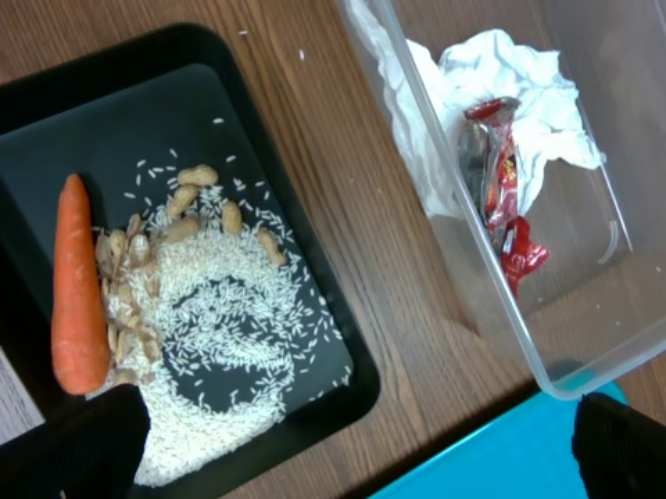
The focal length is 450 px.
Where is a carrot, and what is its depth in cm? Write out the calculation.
Location: (81, 354)
Opposite edges: (63, 187), (84, 392)
Span in pixels = √((84 - 63)² + (392 - 187)²) = 206 px
Actual span ≈ 12.7 cm
Depth = focal length × actual span / span in pixels = 450 × 12.7 / 206 = 27.7 cm
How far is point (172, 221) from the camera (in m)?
0.298
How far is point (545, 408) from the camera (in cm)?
37.8
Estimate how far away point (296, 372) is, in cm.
32.5
